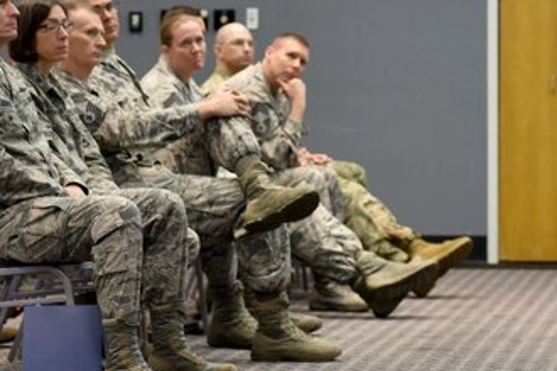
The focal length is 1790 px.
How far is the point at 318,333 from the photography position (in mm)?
6418

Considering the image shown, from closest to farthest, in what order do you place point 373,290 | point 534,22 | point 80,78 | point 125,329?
point 125,329, point 80,78, point 373,290, point 534,22

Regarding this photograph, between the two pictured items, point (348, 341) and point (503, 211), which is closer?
point (348, 341)

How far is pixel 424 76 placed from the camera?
378 inches

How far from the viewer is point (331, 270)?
688 cm

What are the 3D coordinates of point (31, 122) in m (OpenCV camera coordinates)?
(-0.67, -0.17, 4.81)

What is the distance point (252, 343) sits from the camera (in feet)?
18.9

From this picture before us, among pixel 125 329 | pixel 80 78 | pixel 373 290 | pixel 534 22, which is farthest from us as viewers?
pixel 534 22

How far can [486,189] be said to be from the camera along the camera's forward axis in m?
9.59

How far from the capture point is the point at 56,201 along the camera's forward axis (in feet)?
15.1

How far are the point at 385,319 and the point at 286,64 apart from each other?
1.26 meters

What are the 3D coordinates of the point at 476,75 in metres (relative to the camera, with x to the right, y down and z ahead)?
(1.06, -0.59, 9.58)

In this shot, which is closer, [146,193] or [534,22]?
[146,193]

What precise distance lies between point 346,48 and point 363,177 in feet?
5.01

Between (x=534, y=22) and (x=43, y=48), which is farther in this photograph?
(x=534, y=22)

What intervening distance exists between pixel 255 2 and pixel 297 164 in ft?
9.49

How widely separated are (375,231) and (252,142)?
6.85 feet

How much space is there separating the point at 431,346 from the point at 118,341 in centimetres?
171

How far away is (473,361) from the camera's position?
18.6 ft

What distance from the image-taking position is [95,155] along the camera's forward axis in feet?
17.3

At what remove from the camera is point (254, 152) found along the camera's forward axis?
18.2ft

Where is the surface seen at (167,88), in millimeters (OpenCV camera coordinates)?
(-389, -342, 6309)

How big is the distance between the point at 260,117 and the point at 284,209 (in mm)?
985
